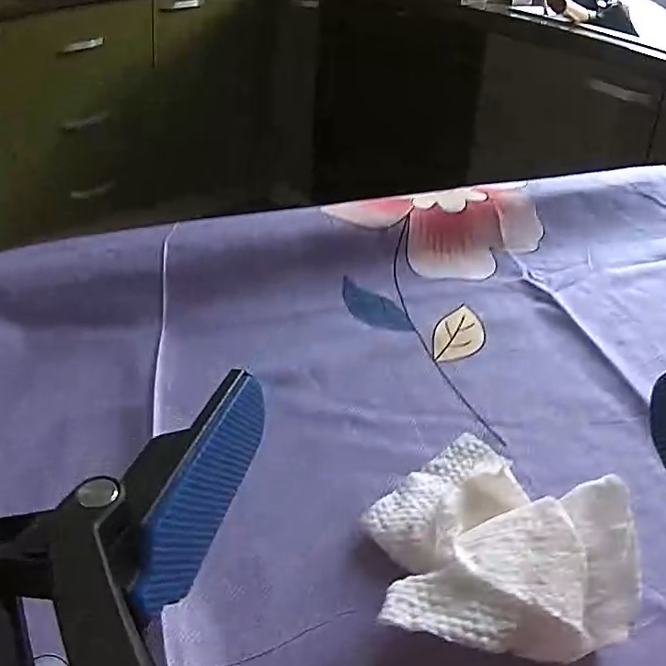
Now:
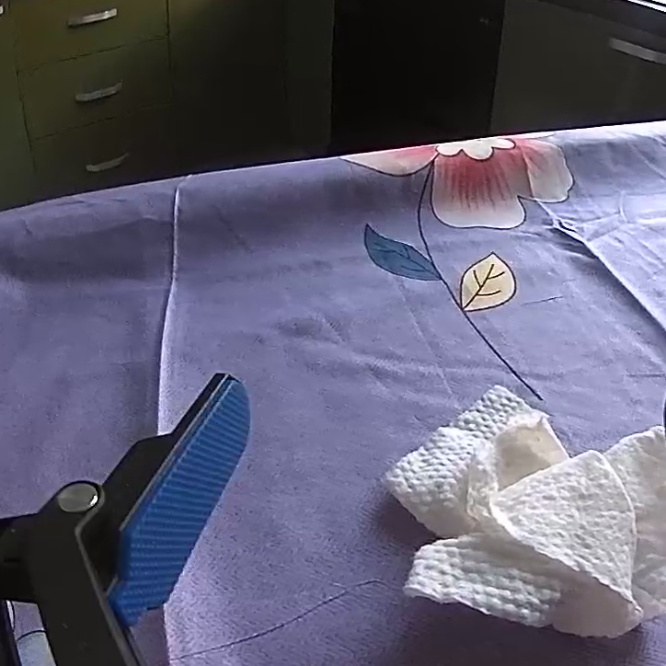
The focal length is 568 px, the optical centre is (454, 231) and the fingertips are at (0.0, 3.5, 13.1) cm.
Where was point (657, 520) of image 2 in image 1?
[607, 559]
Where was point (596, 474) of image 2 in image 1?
[551, 518]
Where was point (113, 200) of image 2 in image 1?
[105, 250]
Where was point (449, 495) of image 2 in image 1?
[418, 535]
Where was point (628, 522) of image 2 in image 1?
[579, 561]
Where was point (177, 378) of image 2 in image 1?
[170, 421]
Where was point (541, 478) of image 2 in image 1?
[500, 521]
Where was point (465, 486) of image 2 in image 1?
[433, 527]
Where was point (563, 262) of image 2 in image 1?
[530, 313]
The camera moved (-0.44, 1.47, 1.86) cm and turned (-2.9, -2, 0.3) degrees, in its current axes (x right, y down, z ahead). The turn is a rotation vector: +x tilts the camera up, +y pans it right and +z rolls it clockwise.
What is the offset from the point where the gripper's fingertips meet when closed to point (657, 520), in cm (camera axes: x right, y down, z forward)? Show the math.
Match in image 1: (607, 559)
Lens distortion: too large to triangulate
Depth by eye ≈ 15.6 cm
Right of the camera ≈ 6.5 cm
Down from the camera ≈ 9.2 cm
Offset = (right, down, depth) − fingertips = (6.5, 9.2, 15.6) − (0.0, 3.5, 13.1) = (6.5, 5.7, 2.5) cm
Would the fingertips close on that exact spot? no
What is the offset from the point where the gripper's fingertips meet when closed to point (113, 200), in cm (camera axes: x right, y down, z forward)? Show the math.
Match in image 1: (105, 250)
Lens distortion: too large to triangulate
Depth by eye ≈ 28.5 cm
Right of the camera ≈ -19.7 cm
Down from the camera ≈ -1.8 cm
Offset = (right, down, depth) − fingertips = (-19.7, -1.8, 28.5) − (0.0, 3.5, 13.1) = (-19.7, -5.3, 15.4) cm
Would the fingertips close on that exact spot? no
